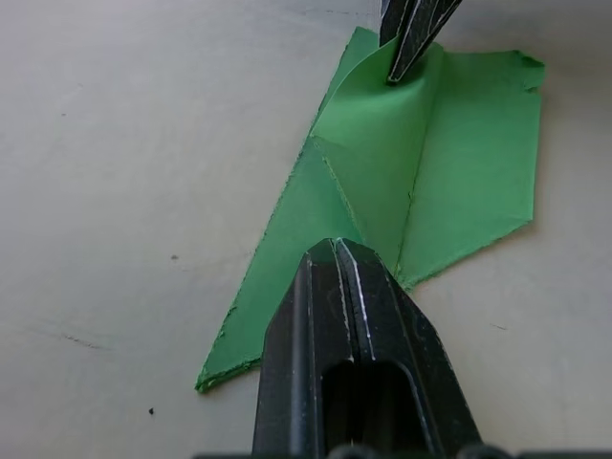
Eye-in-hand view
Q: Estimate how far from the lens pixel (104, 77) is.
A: 14.1 cm
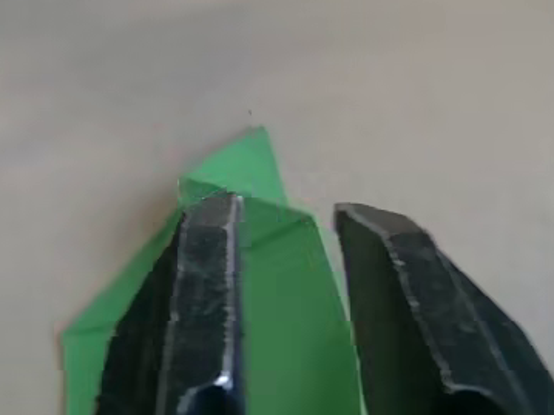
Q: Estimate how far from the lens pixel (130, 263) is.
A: 17.6 cm
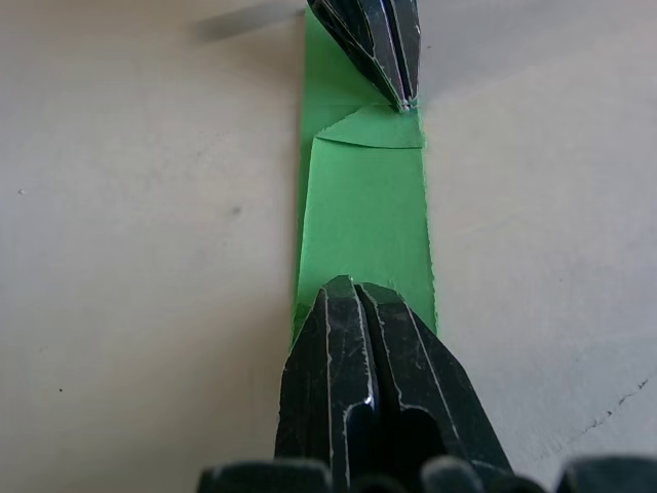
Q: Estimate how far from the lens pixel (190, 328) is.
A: 10.6 cm
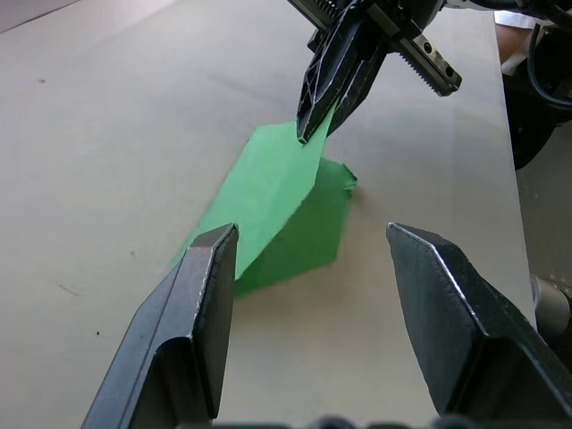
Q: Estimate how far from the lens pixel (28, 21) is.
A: 25.2 cm
